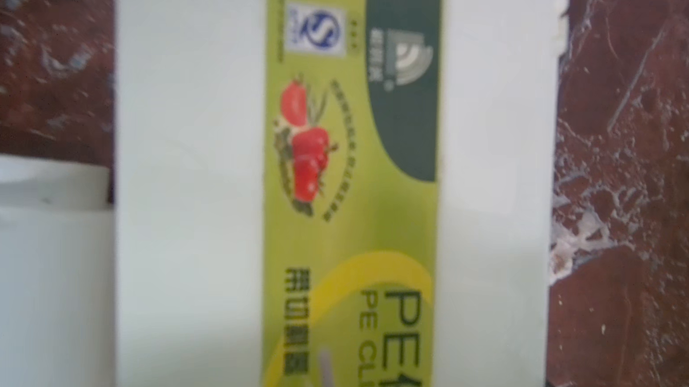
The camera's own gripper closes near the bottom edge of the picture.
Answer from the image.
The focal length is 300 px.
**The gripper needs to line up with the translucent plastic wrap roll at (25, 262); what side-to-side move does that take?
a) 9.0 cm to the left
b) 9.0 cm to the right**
a) 9.0 cm to the left

